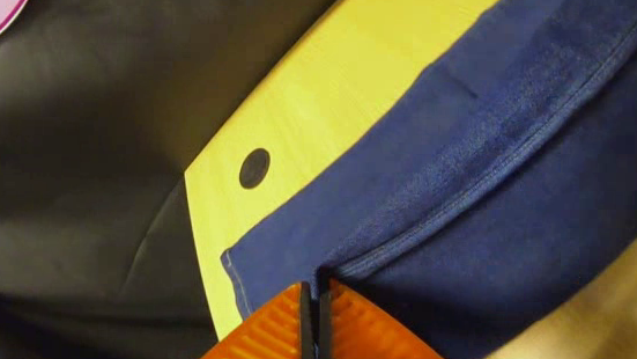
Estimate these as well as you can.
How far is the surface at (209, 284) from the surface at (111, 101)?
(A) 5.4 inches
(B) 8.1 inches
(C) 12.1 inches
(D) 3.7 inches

(C)

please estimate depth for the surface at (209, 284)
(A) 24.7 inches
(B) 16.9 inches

(B)

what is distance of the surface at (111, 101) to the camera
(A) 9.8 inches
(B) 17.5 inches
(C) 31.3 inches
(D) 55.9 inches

(B)

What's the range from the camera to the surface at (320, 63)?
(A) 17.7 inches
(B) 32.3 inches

(A)

